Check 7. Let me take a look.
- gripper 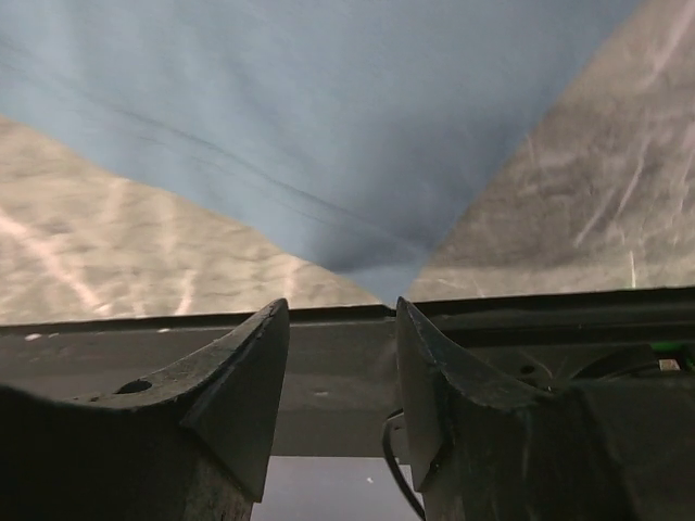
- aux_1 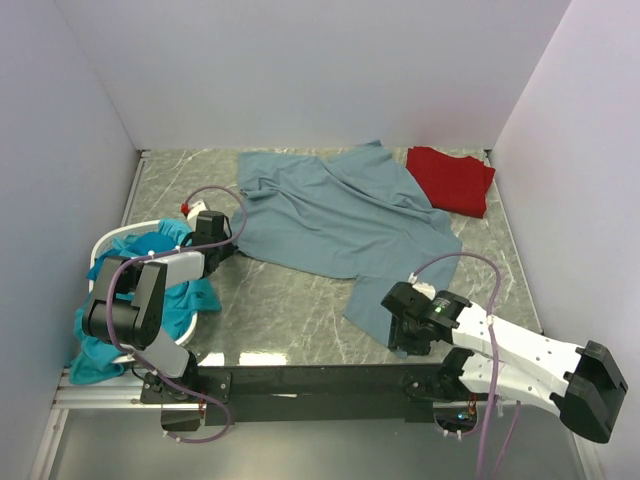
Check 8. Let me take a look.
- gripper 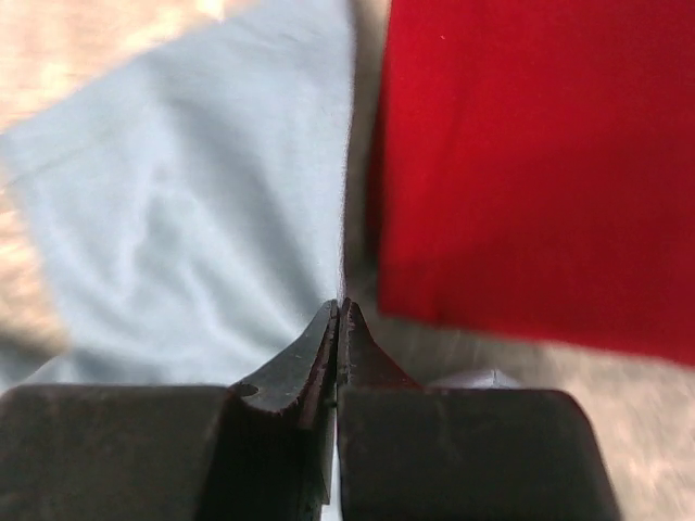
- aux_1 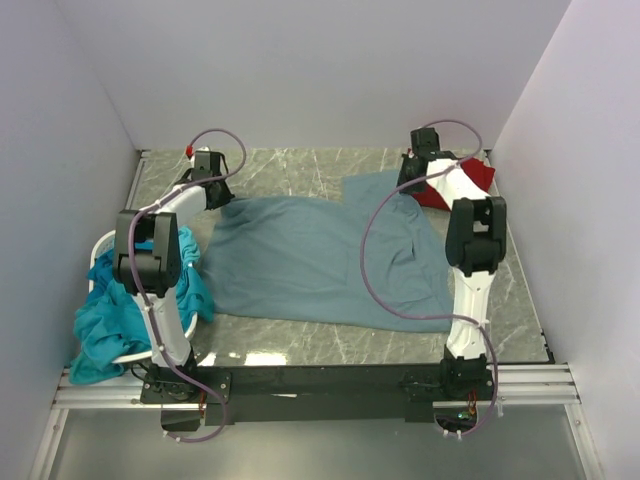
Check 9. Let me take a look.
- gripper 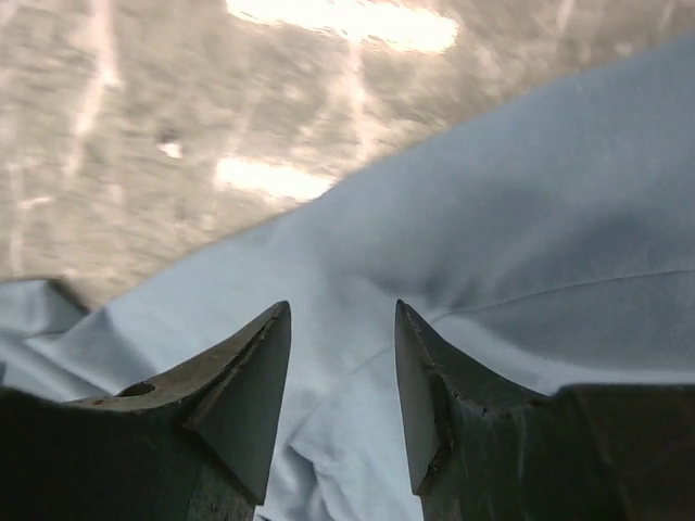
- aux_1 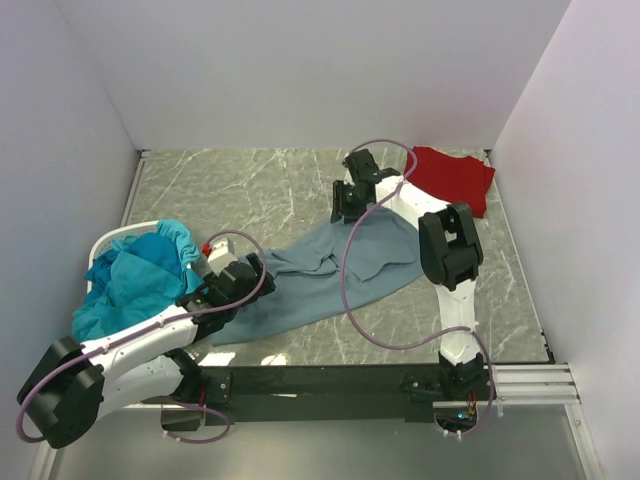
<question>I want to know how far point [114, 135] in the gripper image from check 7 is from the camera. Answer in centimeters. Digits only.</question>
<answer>14.4</answer>
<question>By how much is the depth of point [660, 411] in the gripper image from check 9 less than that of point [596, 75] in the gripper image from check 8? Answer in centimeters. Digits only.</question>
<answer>9.8</answer>
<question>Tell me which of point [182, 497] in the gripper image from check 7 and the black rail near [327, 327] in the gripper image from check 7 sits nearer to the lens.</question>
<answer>point [182, 497] in the gripper image from check 7</answer>
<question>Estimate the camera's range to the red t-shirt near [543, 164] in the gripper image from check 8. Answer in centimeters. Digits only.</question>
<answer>14.3</answer>
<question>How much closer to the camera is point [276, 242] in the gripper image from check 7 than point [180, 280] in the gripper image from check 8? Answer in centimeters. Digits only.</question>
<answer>3.7</answer>
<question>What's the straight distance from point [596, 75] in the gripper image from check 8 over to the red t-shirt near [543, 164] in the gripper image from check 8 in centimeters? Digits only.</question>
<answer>3.0</answer>
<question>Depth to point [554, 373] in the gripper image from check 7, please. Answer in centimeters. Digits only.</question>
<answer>18.5</answer>
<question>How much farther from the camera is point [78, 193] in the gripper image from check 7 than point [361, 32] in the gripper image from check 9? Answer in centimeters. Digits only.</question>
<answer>2.3</answer>
